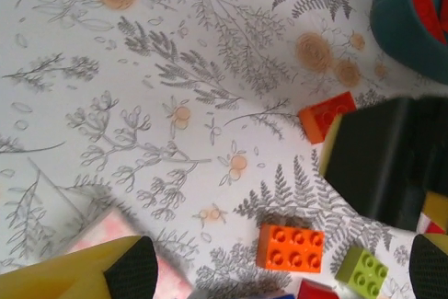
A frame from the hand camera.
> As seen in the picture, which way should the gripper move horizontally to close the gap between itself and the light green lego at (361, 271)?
right
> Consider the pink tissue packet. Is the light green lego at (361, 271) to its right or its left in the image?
right
